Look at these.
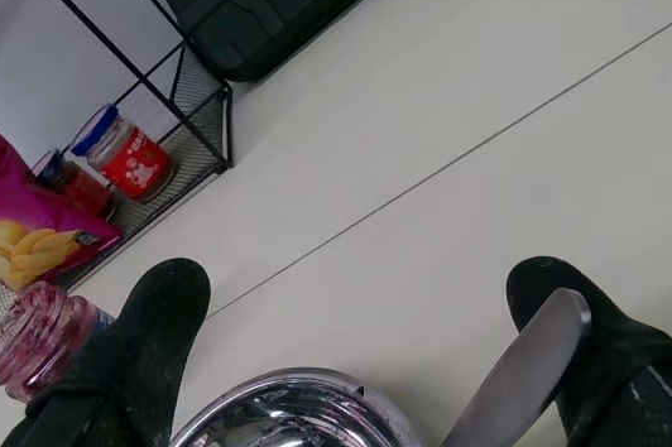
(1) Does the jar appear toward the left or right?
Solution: Left
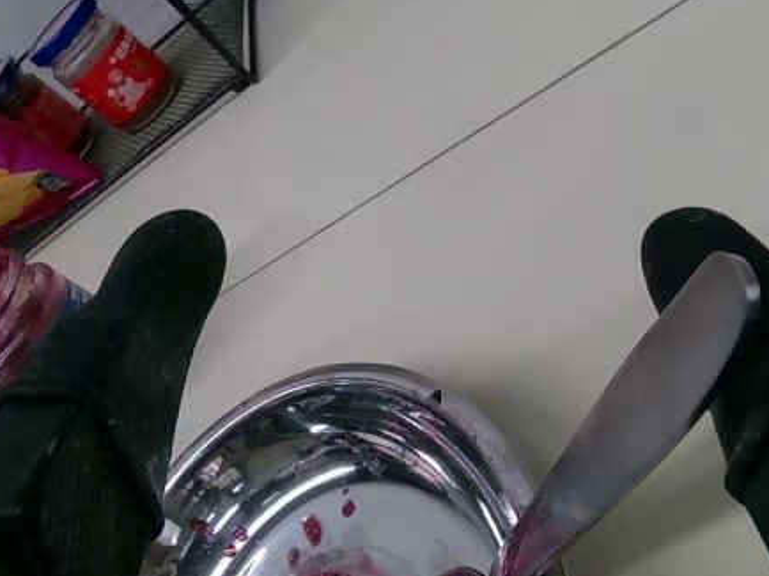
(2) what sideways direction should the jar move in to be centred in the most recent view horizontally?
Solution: Right
